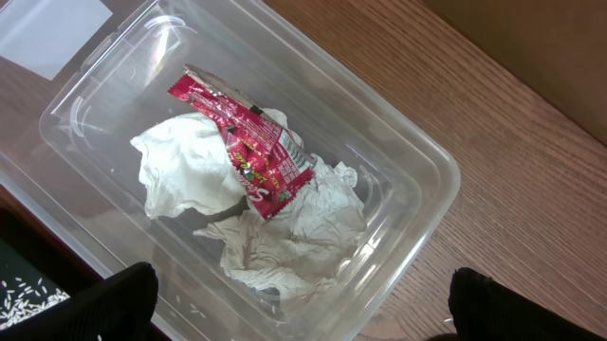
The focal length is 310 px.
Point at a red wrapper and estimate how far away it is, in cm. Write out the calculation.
Pixel: (270, 161)
Opposite edges: (198, 69), (293, 196)
Span in the image = √((293 - 198)² + (196 - 69)²) = 159 px
Physical span ≈ 12.5 cm
Depth = focal length · physical span / span in the image = 310 · 12.5 / 159 = 24.4 cm
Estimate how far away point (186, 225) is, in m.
0.28
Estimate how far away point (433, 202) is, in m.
0.19
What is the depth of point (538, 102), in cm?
29.3
